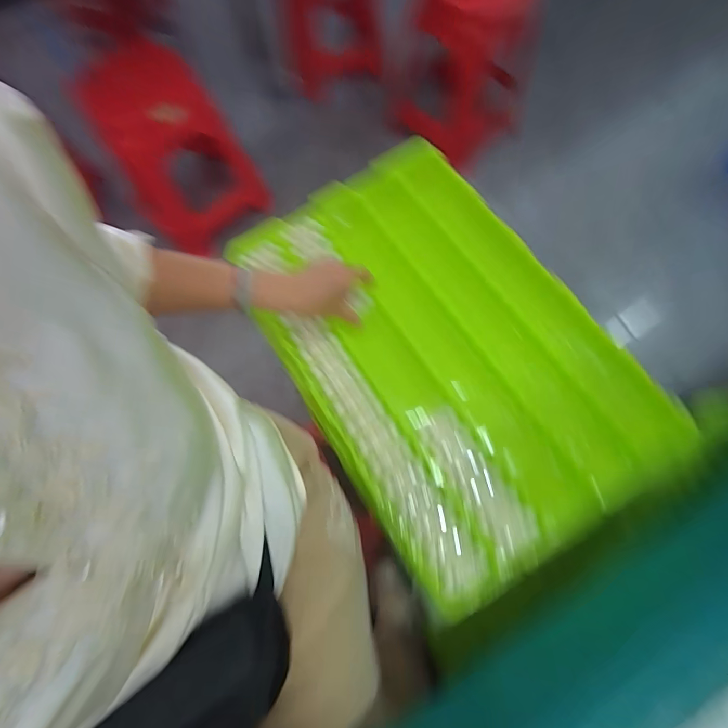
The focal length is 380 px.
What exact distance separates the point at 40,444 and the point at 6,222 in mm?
97

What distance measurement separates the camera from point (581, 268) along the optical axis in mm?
1599

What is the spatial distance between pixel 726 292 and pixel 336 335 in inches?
64.39

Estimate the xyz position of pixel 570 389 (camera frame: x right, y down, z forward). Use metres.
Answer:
(0.281, 0.034, 0.511)

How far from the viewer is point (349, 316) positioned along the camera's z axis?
1.666ft

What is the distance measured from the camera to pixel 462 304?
1.832ft

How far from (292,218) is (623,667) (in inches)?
25.15

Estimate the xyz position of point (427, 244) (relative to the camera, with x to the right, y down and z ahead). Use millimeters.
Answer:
(100, -187, 587)

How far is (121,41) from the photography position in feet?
3.165

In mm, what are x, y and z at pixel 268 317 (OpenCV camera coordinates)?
(-140, -69, 550)

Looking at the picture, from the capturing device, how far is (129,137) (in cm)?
98.7

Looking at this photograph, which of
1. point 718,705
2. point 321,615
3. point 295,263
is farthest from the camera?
point 295,263

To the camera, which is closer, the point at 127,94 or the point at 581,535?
the point at 581,535

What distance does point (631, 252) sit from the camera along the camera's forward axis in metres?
1.483

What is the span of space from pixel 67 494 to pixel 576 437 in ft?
1.733

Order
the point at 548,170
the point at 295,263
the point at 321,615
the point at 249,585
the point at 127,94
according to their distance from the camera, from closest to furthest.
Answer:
the point at 249,585, the point at 321,615, the point at 295,263, the point at 127,94, the point at 548,170

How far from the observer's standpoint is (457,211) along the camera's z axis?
0.573m

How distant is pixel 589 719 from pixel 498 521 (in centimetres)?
22.0

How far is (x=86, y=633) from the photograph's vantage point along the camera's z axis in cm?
19.1

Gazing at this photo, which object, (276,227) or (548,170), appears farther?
(548,170)

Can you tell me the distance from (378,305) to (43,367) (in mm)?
443

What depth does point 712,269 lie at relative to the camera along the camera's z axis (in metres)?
1.384

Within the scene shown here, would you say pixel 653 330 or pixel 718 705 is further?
pixel 653 330
